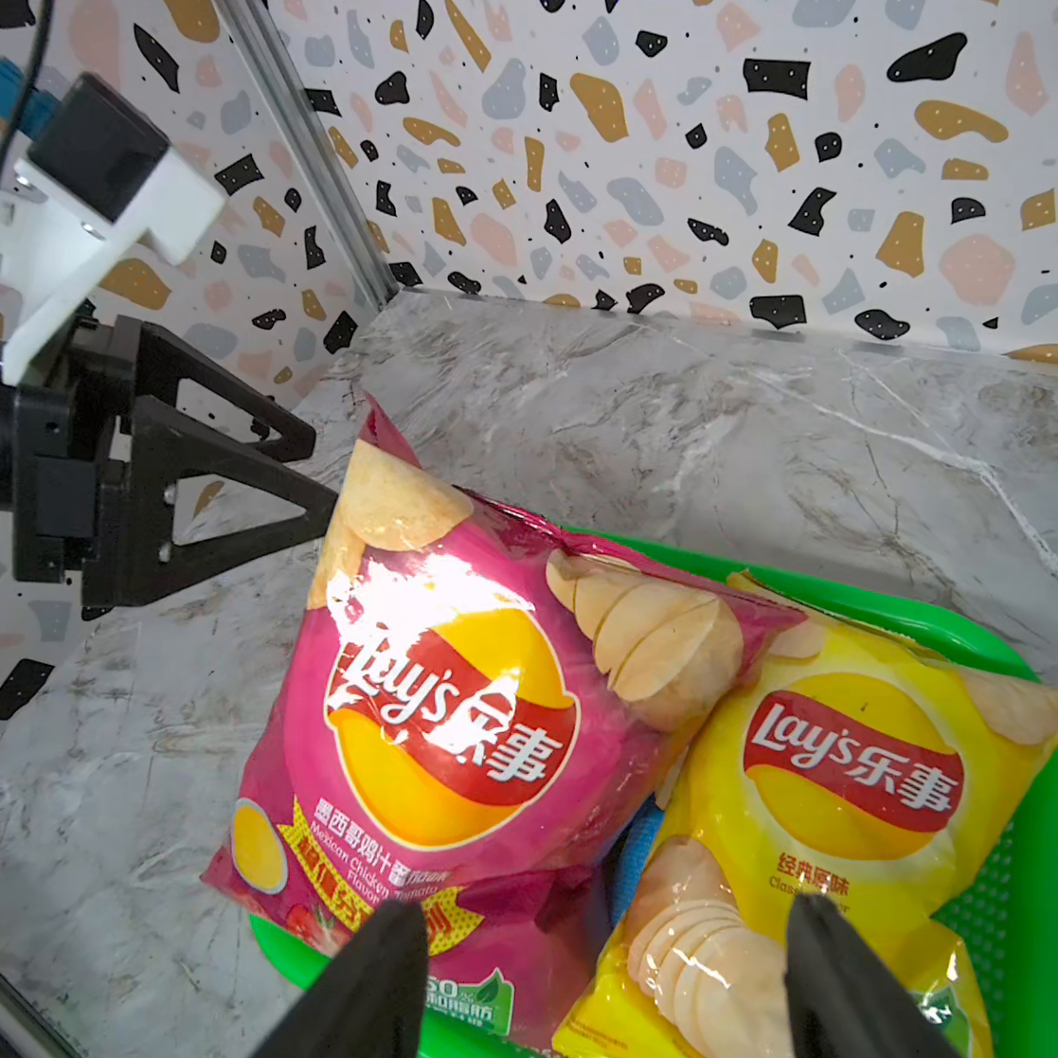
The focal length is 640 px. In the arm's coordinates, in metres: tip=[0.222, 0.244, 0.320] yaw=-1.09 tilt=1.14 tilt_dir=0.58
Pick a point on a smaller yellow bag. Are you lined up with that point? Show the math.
Smaller yellow bag: at (844, 786)
Spot straight below the gripper: (713, 1032)
Error right in the image ≈ 0.058 m
Error up in the image ≈ 0.071 m
Image right, in the arm's axes = (cos(yaw), sin(yaw)) = (cos(-1.09), sin(-1.09)) = (0.462, -0.887)
Image up, in the arm's axes = (-sin(yaw), cos(yaw)) = (0.887, 0.462)
Move = error right × image right + error up × image up = 0.058 × (0.462, -0.887) + 0.071 × (0.887, 0.462) = (0.090, -0.019) m
New position = tip + move = (0.222, 0.244) + (0.090, -0.019) = (0.312, 0.225) m
Distance to move = √(0.090² + (-0.019)²) = 0.092 m
Lined up (within 0.02 m)? 0.092 ≥ 0.02, so no
